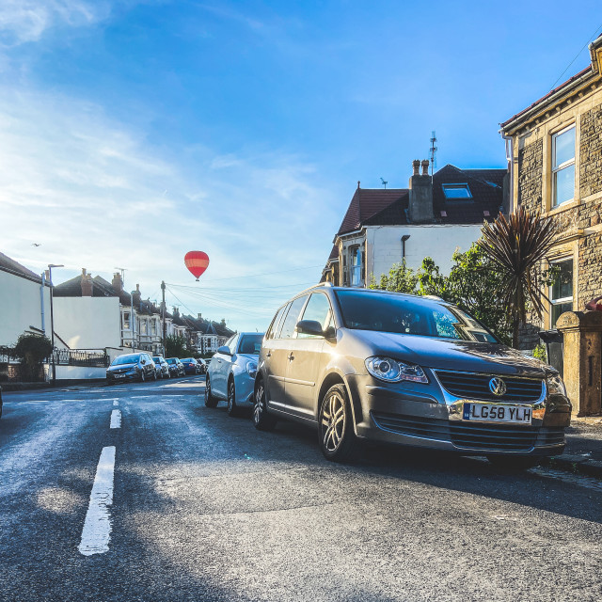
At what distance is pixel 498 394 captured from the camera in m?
5.30

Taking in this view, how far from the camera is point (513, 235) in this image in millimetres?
10953

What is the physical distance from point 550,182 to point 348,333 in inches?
485

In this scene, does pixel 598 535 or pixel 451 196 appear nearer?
pixel 598 535

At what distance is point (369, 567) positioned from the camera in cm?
309

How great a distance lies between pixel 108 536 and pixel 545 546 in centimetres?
245

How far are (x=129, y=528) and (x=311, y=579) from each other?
1.39 metres

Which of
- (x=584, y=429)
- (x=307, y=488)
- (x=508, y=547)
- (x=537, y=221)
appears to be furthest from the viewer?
(x=537, y=221)

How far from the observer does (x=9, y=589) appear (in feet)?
9.39

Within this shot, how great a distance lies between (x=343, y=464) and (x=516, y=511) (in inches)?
72.2

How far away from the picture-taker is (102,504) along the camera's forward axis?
14.4 feet

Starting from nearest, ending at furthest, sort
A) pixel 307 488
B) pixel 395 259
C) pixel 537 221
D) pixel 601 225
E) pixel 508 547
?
pixel 508 547, pixel 307 488, pixel 537 221, pixel 601 225, pixel 395 259

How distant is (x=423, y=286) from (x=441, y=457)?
7.14 metres

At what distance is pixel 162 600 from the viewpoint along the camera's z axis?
2717 millimetres

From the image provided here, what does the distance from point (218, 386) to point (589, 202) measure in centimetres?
939

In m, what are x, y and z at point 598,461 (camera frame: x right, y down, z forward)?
(2.78, 1.50, 5.97)

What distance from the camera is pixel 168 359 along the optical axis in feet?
181

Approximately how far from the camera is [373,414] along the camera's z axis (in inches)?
211

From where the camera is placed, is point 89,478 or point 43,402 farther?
point 43,402

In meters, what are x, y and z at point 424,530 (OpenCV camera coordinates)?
(0.73, 1.35, 3.77)

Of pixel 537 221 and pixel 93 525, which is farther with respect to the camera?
pixel 537 221

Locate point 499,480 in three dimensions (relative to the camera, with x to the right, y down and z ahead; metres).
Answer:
(1.70, 1.54, 5.48)

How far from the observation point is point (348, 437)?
568 cm
